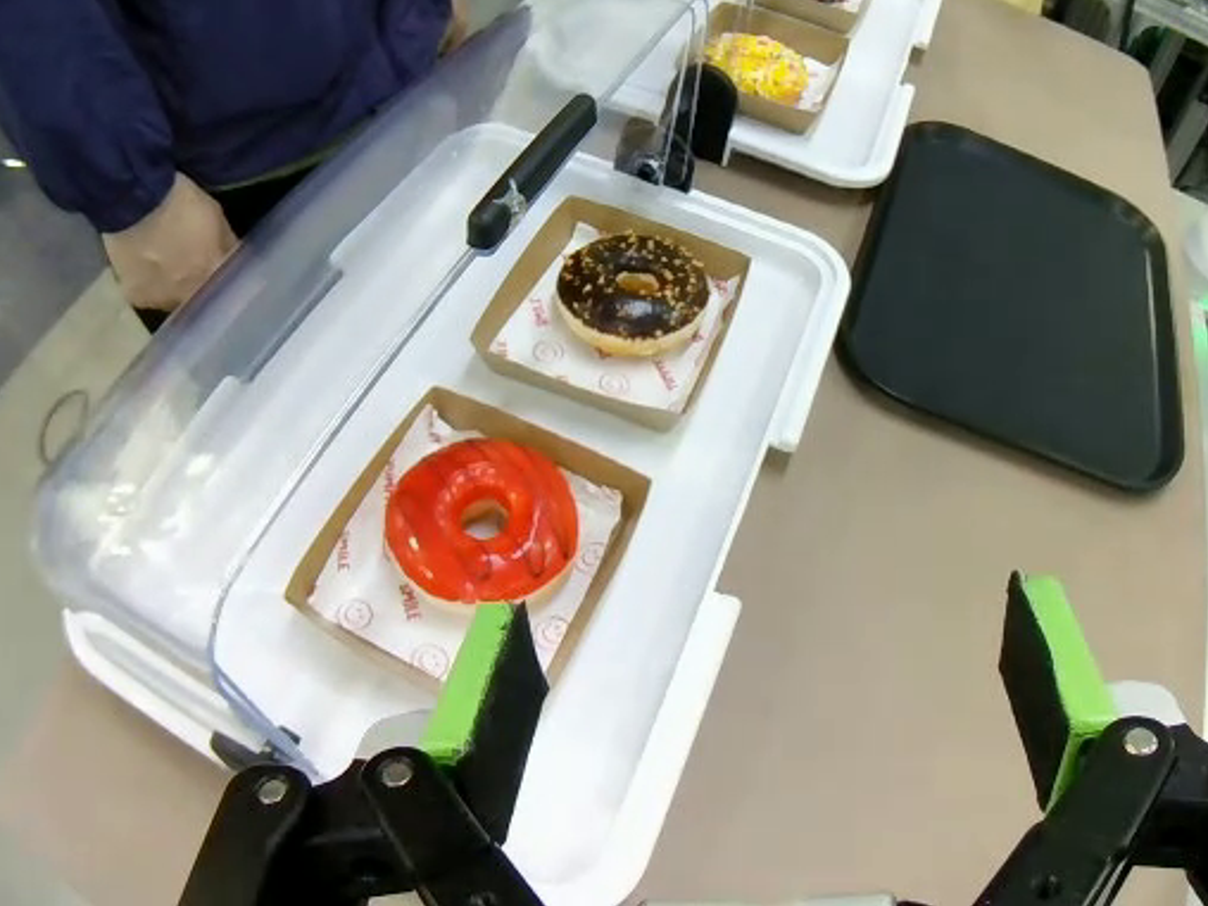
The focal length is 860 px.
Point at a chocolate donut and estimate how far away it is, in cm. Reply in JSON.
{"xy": [633, 291], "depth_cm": 52.0}
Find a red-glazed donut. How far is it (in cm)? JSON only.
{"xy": [474, 479], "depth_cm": 40.5}
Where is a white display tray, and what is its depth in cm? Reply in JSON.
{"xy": [590, 812], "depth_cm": 34.3}
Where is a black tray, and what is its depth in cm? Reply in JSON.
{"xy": [1007, 312], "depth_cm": 61.4}
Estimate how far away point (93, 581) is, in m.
0.343
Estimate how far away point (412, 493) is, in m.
0.396
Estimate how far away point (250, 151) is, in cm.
59.0
